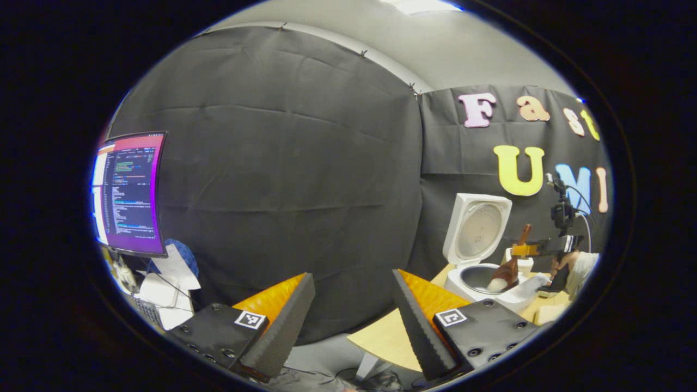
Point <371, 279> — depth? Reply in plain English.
It's roughly 990 mm from the lens.
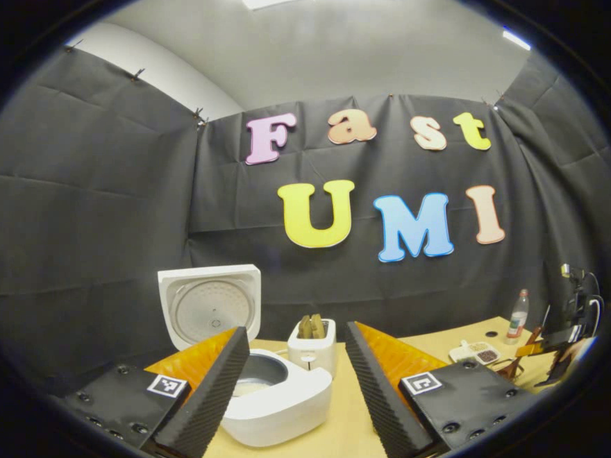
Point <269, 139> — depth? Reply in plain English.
It's roughly 1162 mm from the lens.
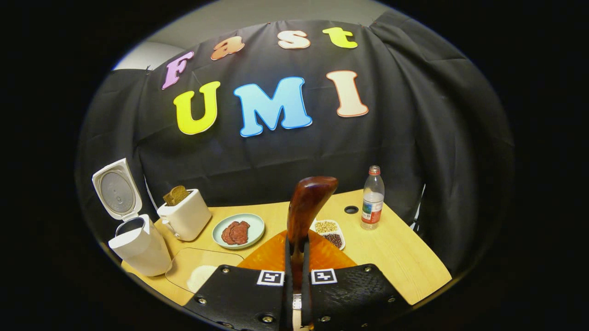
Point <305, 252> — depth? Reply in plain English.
It's roughly 92 mm from the lens.
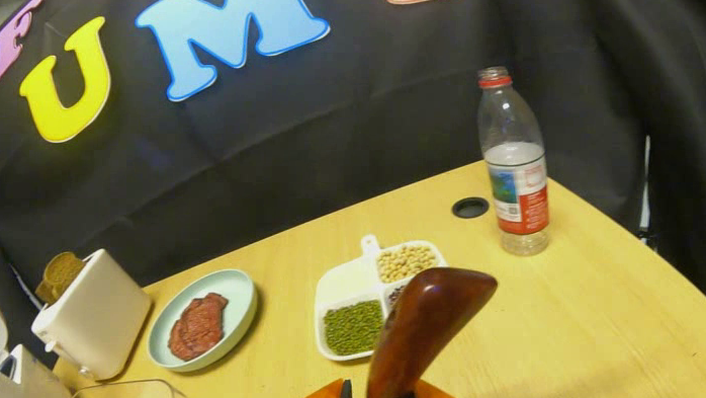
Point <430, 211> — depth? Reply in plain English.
It's roughly 486 mm from the lens.
